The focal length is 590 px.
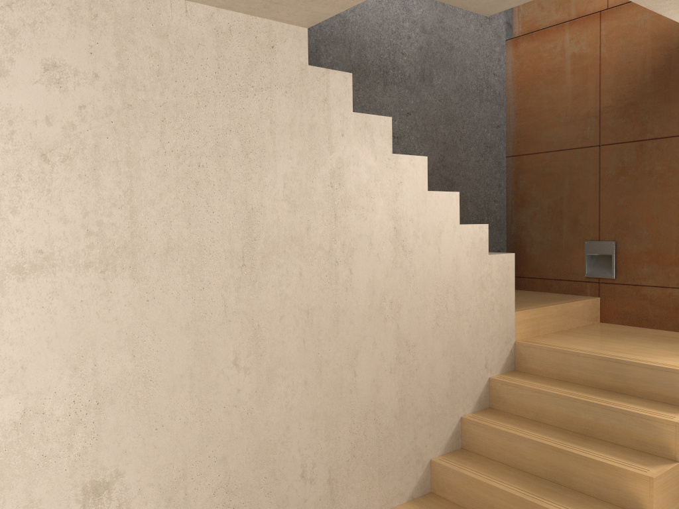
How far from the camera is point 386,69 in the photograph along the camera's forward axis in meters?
3.96

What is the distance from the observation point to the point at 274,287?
2.53m

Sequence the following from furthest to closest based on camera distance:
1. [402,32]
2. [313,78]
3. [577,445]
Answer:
[402,32], [577,445], [313,78]

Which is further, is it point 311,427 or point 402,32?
point 402,32

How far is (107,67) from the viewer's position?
6.84 ft

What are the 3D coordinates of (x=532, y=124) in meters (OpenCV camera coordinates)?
(1.50, -1.01, 4.57)

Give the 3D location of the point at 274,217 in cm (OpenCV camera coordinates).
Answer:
(-28, -16, 253)

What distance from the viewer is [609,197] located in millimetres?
4114

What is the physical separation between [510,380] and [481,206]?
1649 millimetres

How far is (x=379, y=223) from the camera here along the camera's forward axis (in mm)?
2893

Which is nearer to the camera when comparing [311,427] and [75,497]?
[75,497]

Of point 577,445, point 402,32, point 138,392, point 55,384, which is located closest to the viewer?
point 55,384

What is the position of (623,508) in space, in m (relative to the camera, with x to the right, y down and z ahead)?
(1.25, 1.12, 2.59)

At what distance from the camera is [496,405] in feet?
11.2

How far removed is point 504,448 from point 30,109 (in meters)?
2.66

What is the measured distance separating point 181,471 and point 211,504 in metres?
0.21

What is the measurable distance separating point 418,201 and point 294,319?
946mm

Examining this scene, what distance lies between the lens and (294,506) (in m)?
2.63

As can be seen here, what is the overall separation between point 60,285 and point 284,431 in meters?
1.14

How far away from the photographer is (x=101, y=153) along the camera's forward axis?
2.08 metres

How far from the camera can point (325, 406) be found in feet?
8.93

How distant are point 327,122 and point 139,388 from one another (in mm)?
1391

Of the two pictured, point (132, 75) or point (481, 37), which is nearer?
point (132, 75)
